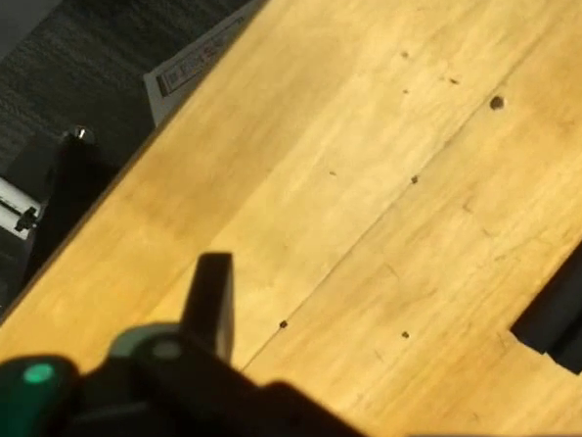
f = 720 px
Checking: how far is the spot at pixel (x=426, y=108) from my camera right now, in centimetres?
Roughly 43.5 cm.
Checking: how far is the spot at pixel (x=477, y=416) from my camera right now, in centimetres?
Roughly 54.4 cm.
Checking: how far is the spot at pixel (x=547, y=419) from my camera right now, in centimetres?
Roughly 55.8 cm.
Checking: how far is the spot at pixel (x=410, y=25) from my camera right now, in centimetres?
Roughly 41.2 cm.
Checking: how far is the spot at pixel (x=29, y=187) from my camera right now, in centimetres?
Roughly 123.8 cm.
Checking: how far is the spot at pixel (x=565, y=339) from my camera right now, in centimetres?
Roughly 52.5 cm.
